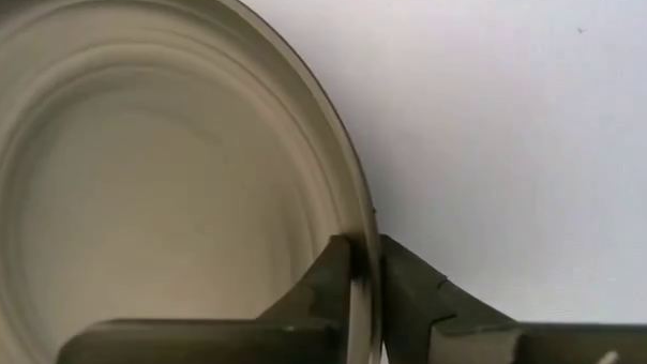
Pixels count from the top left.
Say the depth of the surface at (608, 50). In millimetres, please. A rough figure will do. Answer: 92
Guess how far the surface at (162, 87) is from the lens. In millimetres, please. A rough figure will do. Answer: 120
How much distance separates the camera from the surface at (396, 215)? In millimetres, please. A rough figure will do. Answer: 111
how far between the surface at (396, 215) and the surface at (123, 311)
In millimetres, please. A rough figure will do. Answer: 111
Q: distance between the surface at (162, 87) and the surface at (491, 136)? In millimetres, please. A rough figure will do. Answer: 108
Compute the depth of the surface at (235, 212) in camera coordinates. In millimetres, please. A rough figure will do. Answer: 121
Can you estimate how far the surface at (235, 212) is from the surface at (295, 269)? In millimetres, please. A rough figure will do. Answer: 29
